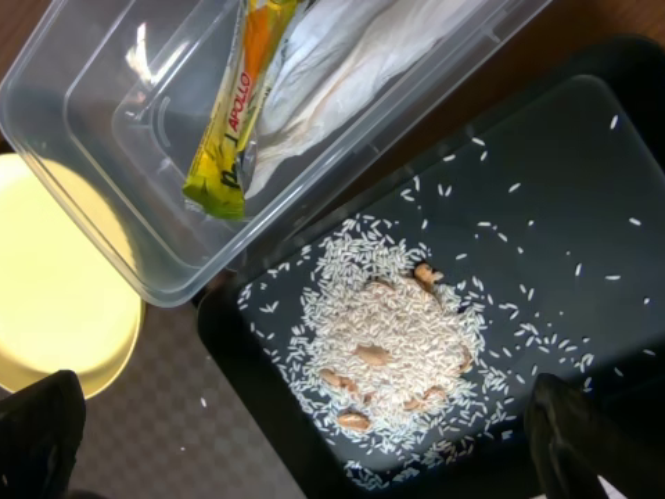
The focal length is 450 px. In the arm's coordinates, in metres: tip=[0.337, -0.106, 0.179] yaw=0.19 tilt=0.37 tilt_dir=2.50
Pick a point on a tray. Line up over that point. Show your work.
Tray: pixel (600, 139)
Spot straight below the gripper: (378, 258)
Gap right in the picture ≈ 0.113 m
Gap up in the picture ≈ 0.069 m
Picture right, in the arm's axes = (cos(yaw), sin(yaw)) = (cos(0.19), sin(0.19)) = (0.982, 0.189)
Picture up, in the arm's axes = (-sin(yaw), cos(yaw)) = (-0.189, 0.982)
Move = gap right × picture right + gap up × picture up = 0.113 × (0.982, 0.189) + 0.069 × (-0.189, 0.982) = (0.098, 0.089) m
Goal = tip + move = (0.337, -0.106) + (0.098, 0.089) = (0.435, -0.017) m
Distance to move = √(0.098² + 0.089²) = 0.132 m
Lined up before moving (within 0.02 m)? 0.132 ≥ 0.02, so no
